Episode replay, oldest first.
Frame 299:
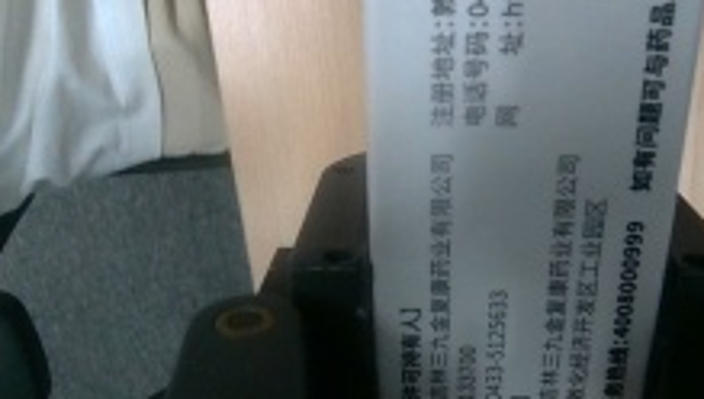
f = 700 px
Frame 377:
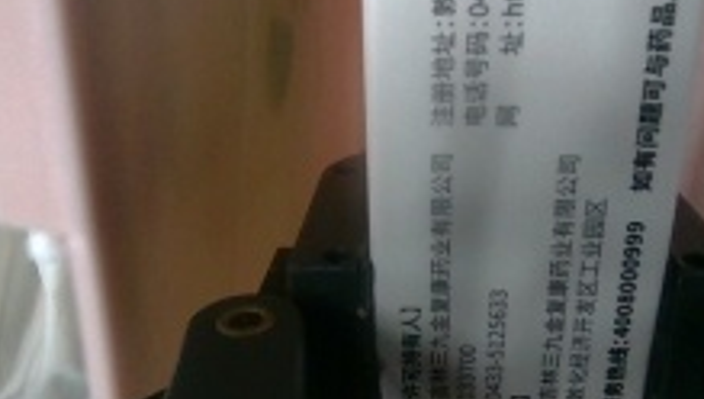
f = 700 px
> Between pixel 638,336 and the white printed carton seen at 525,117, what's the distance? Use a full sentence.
The segment joining pixel 638,336 and the white printed carton seen at 525,117 has a length of 2.8 cm.
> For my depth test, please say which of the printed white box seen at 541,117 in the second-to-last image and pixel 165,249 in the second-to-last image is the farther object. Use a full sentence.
Seen from the camera, of the printed white box seen at 541,117 in the second-to-last image and pixel 165,249 in the second-to-last image the further one is pixel 165,249 in the second-to-last image.
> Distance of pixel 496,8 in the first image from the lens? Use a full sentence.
From where the picture was taken, pixel 496,8 in the first image is about 6.1 cm away.
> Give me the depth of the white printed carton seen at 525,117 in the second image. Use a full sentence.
From the look of it, the white printed carton seen at 525,117 in the second image is 6.5 cm from the camera.
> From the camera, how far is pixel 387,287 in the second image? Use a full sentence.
The z-distance from the camera to pixel 387,287 in the second image is 7.5 cm.
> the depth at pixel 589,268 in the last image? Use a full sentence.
The z-distance from the camera to pixel 589,268 in the last image is 7.1 cm.
